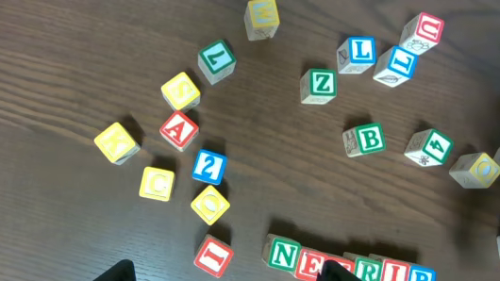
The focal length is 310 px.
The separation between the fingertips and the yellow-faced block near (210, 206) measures 8.3 in.
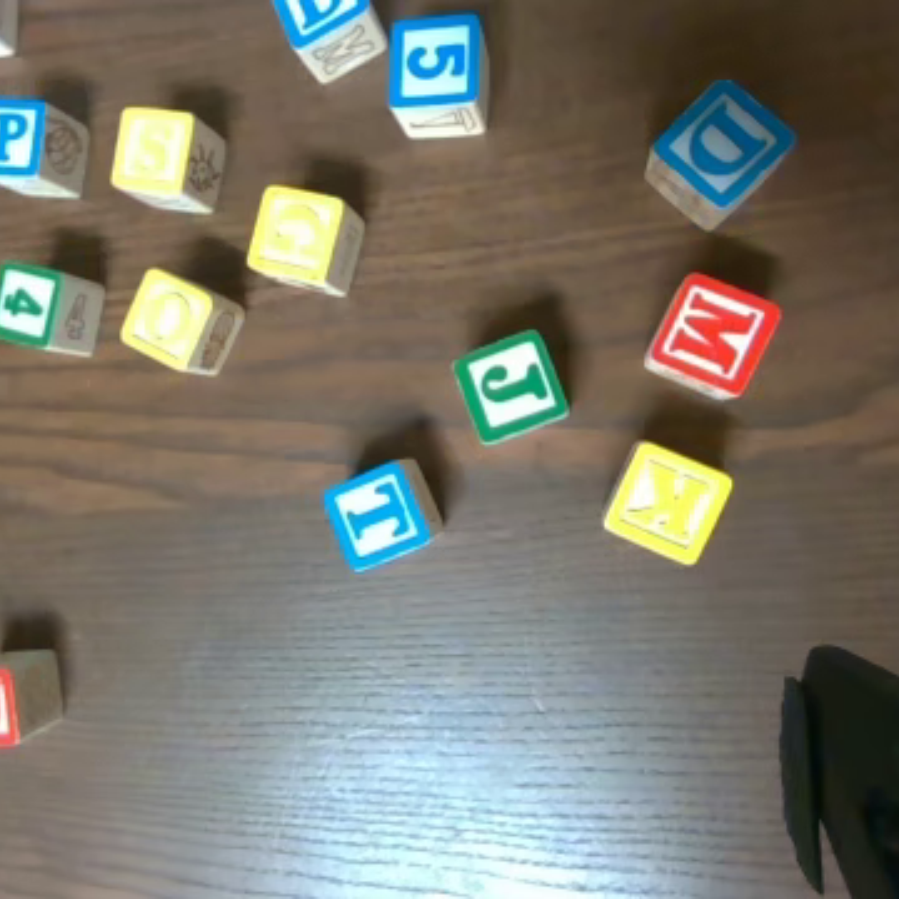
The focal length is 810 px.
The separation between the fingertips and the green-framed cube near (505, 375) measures 7.3 in.
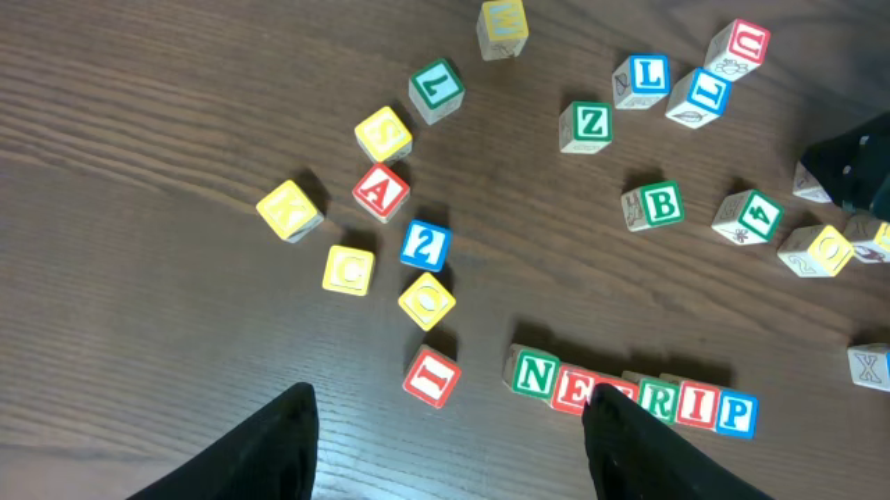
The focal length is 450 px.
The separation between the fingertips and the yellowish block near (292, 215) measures 9.5 in.
